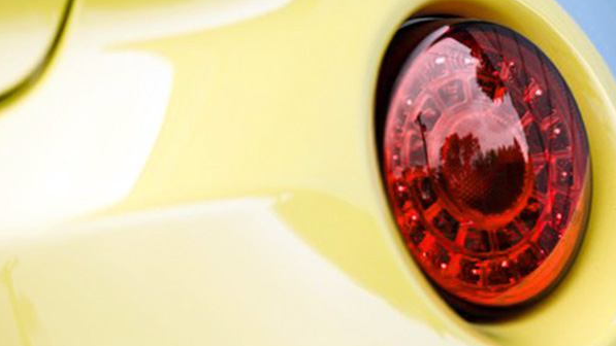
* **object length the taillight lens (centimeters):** 17.5
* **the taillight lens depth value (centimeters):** 66.8
